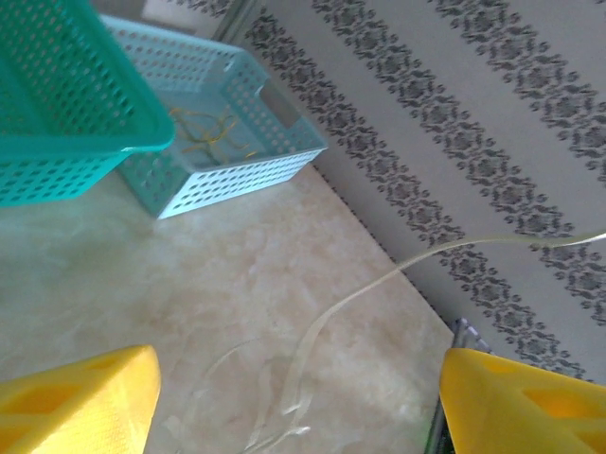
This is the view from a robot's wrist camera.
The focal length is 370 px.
1. Looking at the gripper, is the light blue basket near x=237, y=170 off to its left or its right?
left
2. What forward distance along the tool axis separates the fingertips from the light blue basket near x=237, y=170? (Unit: centimeters) Just the number.
29.9
